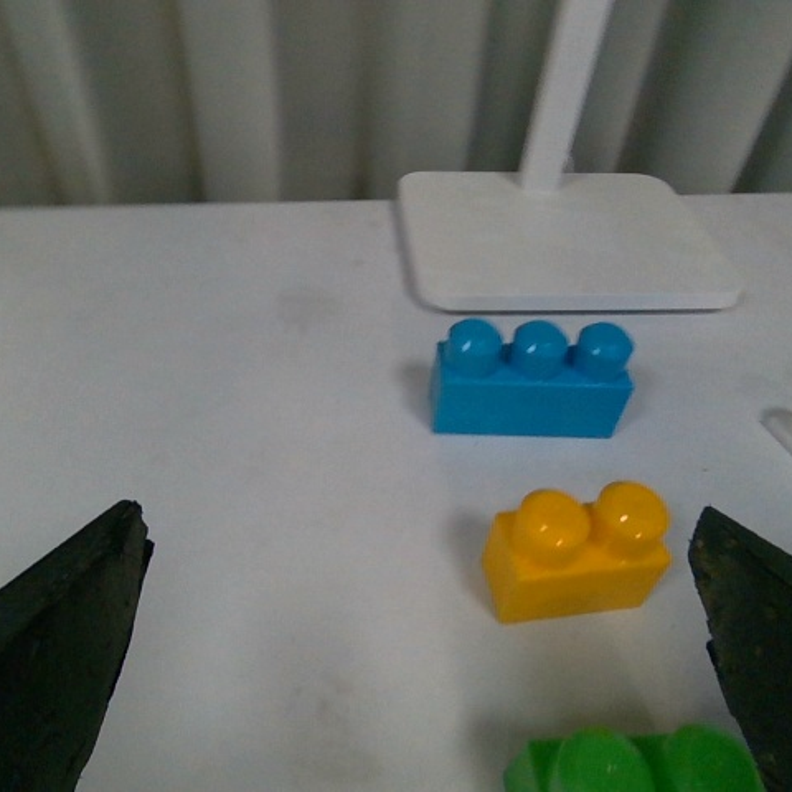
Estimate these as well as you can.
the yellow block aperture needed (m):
0.073
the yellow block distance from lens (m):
0.246
